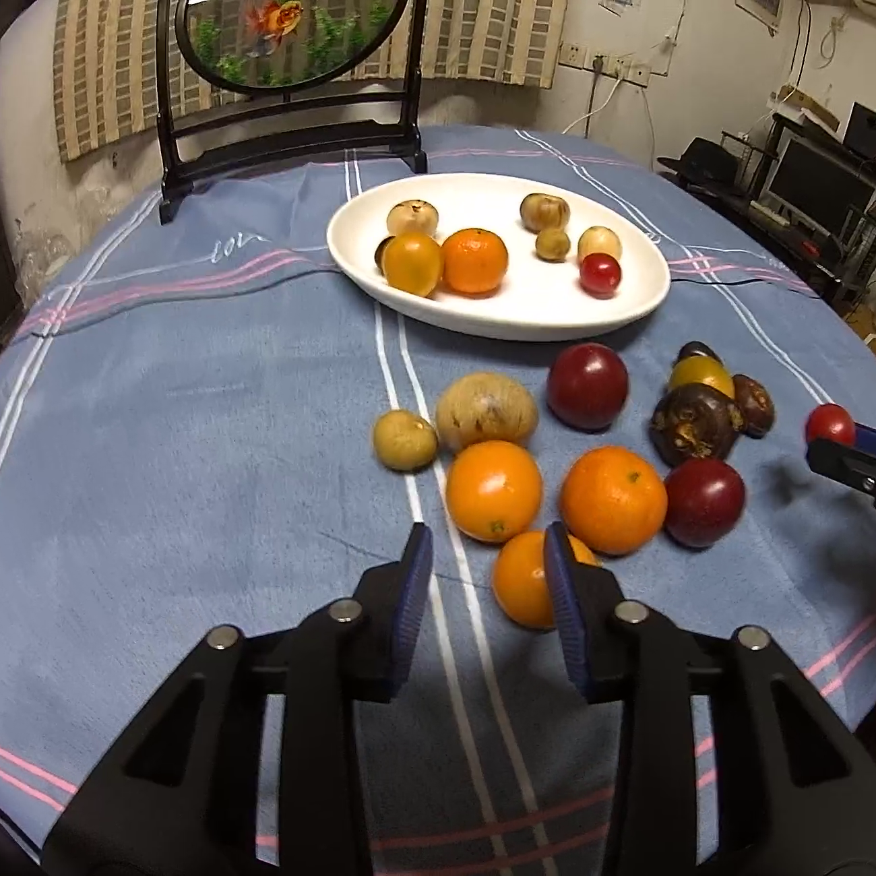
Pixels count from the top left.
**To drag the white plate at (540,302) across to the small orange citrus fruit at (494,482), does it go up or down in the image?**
down

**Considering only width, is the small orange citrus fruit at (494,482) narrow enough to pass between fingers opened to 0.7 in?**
no

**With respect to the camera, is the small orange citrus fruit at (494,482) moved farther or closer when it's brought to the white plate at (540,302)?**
farther

